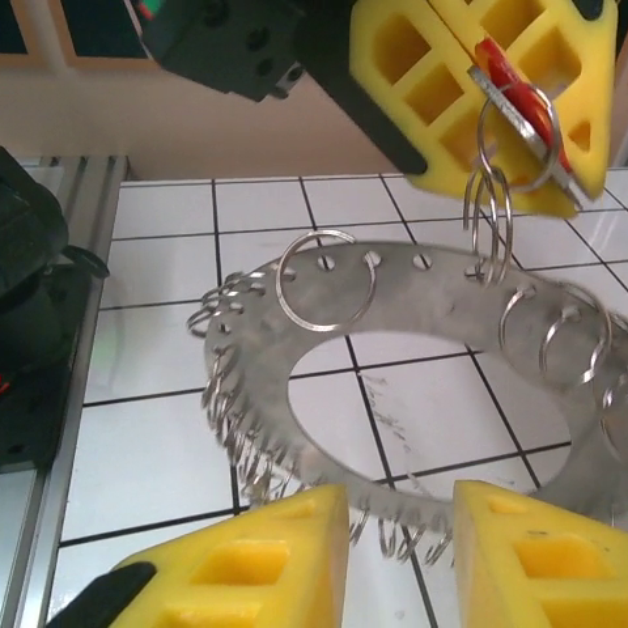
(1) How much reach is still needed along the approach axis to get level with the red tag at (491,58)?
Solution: 1.3 inches
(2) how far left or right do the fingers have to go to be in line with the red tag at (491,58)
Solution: right: 0.6 inches
